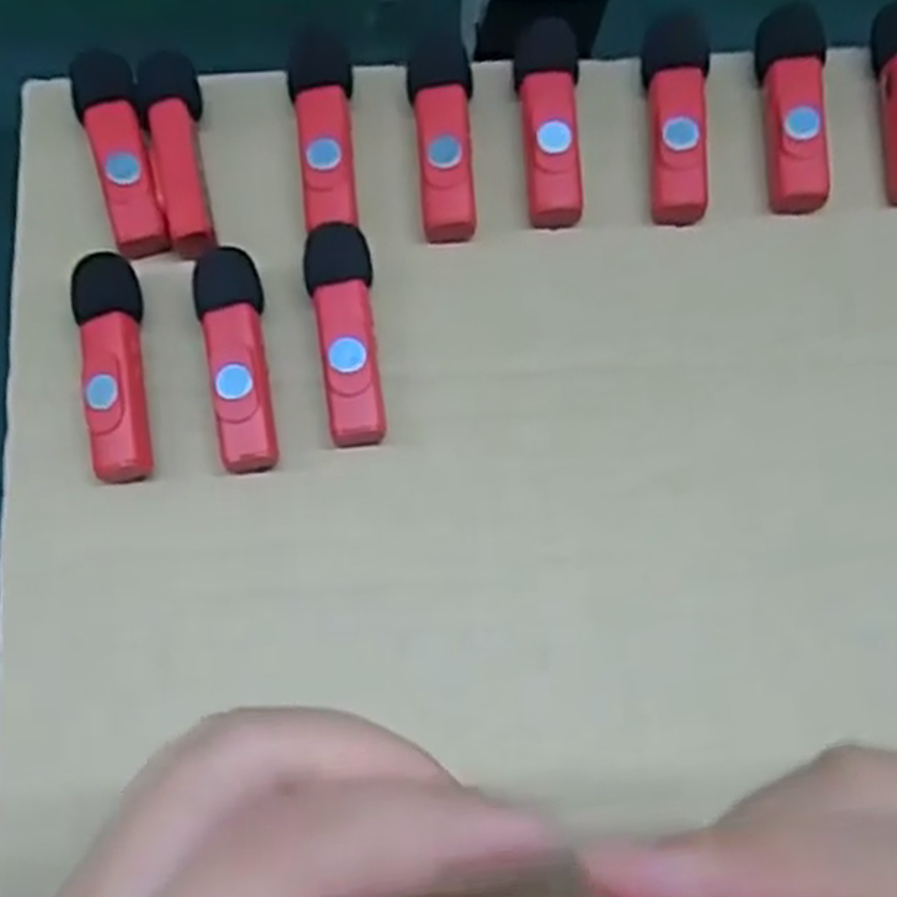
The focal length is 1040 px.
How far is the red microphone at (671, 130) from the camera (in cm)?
31.6
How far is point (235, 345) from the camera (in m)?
0.287
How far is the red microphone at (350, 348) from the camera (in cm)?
29.7
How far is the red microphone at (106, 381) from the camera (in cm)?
29.4
